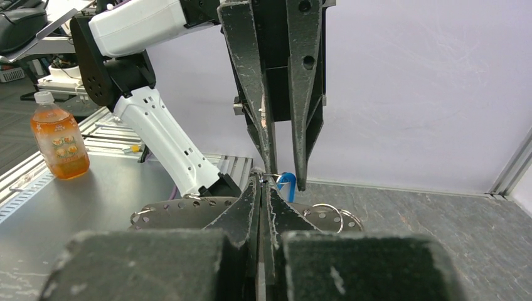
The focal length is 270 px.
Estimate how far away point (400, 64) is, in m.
0.625
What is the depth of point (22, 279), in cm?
43.8
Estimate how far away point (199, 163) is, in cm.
44.2
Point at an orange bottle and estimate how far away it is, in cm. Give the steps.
Location: (54, 125)
Endpoints: (42, 91), (72, 177)
Size in pixels = sqrt((72 - 42)^2 + (177 - 91)^2) = 91 px
Actual size: about 20.5 cm
Distance from the camera = focal length * actual size / size in pixels = 270 * 20.5 / 91 = 60.8 cm
